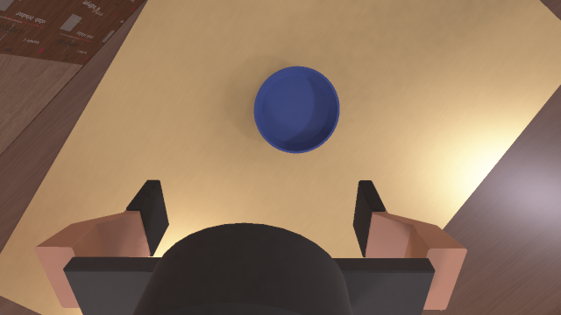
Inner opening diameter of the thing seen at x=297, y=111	7.7 cm
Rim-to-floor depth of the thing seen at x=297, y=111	1.4 cm
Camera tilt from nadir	13 degrees
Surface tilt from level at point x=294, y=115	0 degrees
